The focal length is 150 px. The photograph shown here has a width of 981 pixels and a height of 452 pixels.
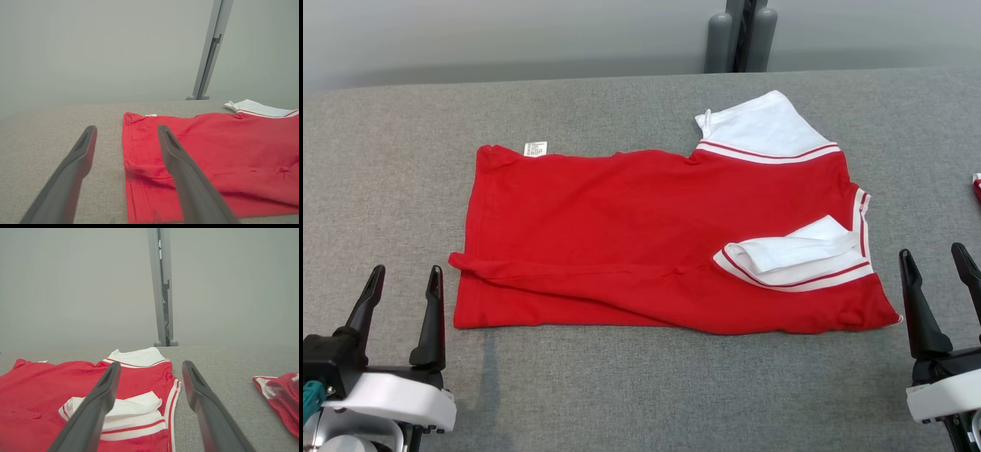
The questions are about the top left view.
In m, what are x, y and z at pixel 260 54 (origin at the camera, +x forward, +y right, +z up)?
(0.710, 0.477, 0.249)

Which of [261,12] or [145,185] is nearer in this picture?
[145,185]

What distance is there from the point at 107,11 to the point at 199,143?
518 mm

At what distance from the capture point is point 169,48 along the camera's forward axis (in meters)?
0.621

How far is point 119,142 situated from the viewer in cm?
26.9

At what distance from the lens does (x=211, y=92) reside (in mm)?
775

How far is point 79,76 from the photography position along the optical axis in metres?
0.596

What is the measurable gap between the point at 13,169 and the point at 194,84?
27.89 inches

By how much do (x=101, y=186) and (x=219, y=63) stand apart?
2.294 feet

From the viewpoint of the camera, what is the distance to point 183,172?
0.071 meters

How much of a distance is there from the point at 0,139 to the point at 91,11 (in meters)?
0.475

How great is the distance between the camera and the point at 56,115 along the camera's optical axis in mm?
343

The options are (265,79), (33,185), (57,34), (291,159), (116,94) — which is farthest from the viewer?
(265,79)

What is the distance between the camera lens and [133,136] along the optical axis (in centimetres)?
27.8

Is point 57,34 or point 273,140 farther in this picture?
point 57,34

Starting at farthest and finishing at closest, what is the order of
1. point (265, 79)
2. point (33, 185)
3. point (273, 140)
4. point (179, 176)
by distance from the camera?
point (265, 79) → point (273, 140) → point (33, 185) → point (179, 176)

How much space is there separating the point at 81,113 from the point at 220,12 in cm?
62.1

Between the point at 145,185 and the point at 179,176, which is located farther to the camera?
the point at 145,185

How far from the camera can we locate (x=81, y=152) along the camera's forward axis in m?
0.073

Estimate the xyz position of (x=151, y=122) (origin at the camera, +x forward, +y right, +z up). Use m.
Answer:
(0.311, 0.005, -0.021)

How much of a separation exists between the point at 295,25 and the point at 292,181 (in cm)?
75.6

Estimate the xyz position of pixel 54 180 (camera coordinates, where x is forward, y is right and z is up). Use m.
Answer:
(0.058, -0.040, -0.029)

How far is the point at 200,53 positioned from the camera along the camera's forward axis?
2.175ft
